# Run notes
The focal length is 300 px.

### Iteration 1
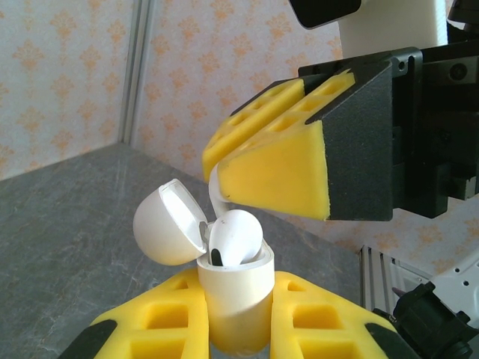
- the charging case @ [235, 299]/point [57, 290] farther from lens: point [57, 290]
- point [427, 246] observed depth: 680 mm
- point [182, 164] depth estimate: 855 mm

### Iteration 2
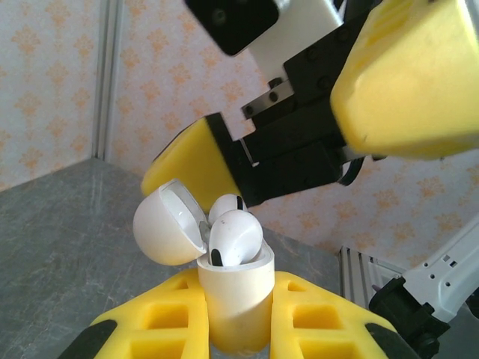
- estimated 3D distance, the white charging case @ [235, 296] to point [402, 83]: 61 mm
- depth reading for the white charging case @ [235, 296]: 71 mm
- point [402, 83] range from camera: 62 mm
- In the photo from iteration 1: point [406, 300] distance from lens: 402 mm

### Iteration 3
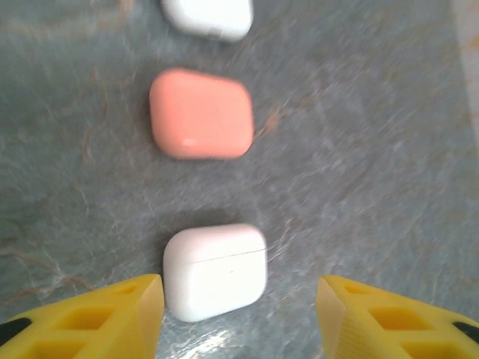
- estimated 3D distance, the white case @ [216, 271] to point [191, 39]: 133 mm
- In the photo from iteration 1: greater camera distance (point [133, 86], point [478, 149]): point [133, 86]
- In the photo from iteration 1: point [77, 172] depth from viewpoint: 653 mm

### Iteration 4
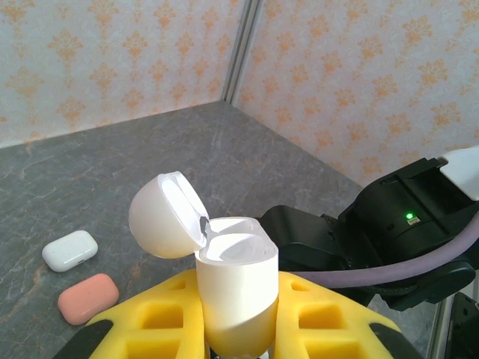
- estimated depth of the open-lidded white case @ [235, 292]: 66 mm
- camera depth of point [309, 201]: 620 mm
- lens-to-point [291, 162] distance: 727 mm
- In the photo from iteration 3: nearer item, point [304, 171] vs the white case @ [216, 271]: the white case @ [216, 271]

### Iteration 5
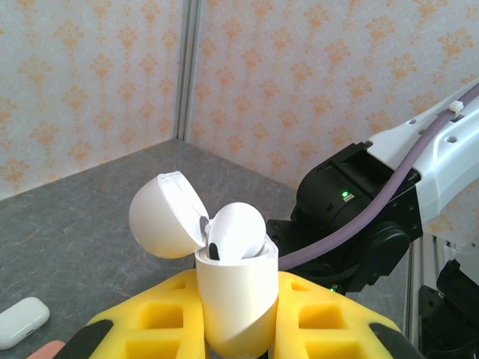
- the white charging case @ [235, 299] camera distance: 67 mm
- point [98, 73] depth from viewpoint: 654 mm
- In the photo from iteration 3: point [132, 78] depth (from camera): 149 mm
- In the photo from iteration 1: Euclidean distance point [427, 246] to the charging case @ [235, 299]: 761 mm

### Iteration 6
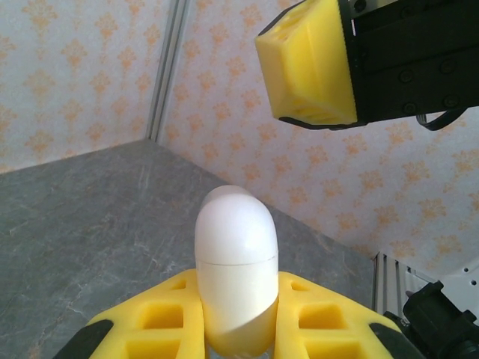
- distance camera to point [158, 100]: 864 mm
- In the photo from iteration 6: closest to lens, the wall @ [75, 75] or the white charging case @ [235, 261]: the white charging case
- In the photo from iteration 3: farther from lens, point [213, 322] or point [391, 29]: point [391, 29]
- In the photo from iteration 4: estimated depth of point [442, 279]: 176 mm
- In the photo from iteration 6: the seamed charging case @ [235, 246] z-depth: 68 mm
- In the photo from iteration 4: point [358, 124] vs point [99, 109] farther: point [358, 124]
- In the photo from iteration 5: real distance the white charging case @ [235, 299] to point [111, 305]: 404 mm
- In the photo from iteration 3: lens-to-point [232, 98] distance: 163 mm
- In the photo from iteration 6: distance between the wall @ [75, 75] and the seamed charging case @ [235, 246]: 692 mm
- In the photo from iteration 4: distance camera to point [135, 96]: 693 mm
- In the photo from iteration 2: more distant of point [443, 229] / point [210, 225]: point [443, 229]
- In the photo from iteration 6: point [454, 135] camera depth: 602 mm
